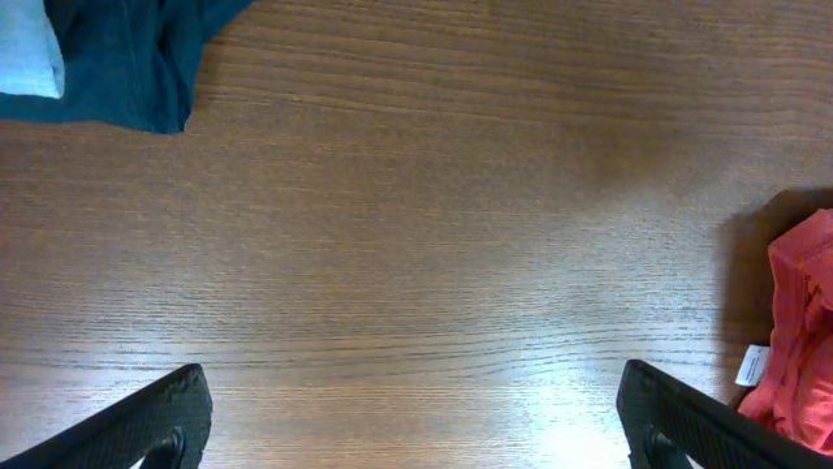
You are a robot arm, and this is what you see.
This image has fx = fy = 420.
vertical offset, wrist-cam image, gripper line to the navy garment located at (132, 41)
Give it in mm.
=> up 68
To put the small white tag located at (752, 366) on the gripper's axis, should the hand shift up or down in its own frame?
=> down
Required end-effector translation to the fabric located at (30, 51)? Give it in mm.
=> left 132, up 66 and forward 86
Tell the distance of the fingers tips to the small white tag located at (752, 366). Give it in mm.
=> 335
